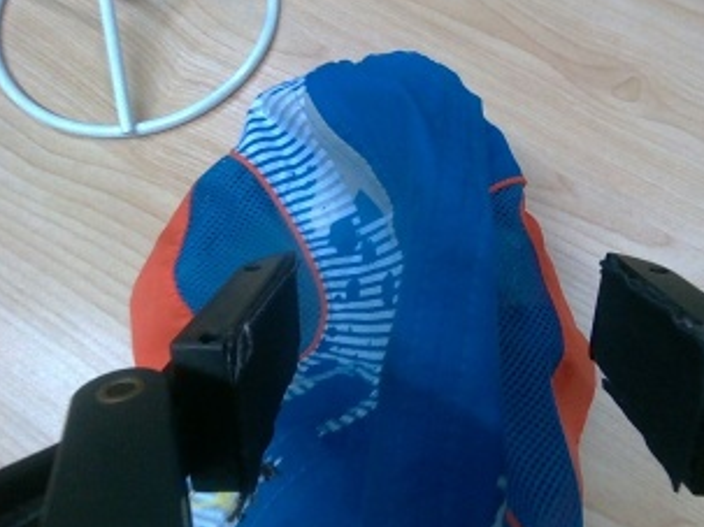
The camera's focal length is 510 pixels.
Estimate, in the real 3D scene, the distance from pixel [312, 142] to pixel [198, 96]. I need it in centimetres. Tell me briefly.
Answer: The actual distance between pixel [312, 142] and pixel [198, 96] is close to 10.1 cm.
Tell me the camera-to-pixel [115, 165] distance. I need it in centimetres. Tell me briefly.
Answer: The camera sees pixel [115, 165] at a depth of 23.3 cm.
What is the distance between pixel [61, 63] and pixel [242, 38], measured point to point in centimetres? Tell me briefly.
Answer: As the crow flies, pixel [61, 63] to pixel [242, 38] is 8.5 cm.
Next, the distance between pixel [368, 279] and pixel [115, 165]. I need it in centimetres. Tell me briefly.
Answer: The segment joining pixel [368, 279] and pixel [115, 165] has a length of 13.7 cm.
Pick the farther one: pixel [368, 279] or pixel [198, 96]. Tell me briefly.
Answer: Measured from the camera, the farther of pixel [368, 279] and pixel [198, 96] is pixel [198, 96].
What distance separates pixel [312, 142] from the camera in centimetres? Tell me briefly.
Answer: From the viewpoint of this photo, pixel [312, 142] is 16.5 cm away.
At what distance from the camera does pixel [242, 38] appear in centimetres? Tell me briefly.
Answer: In this image, the depth of pixel [242, 38] is roughly 24.6 cm.
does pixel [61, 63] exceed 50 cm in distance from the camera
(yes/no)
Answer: No.
